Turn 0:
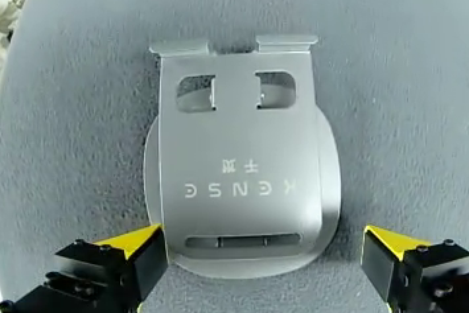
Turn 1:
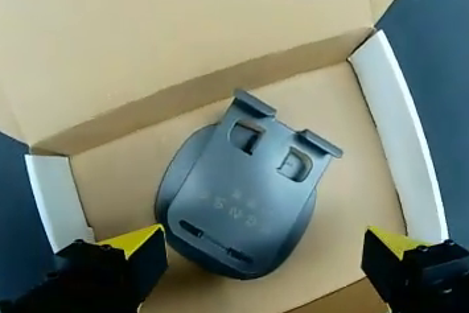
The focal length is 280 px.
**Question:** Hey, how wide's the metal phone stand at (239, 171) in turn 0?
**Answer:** Around 3.3 in

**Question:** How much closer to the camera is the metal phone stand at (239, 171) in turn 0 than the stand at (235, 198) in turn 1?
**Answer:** 1.3 in

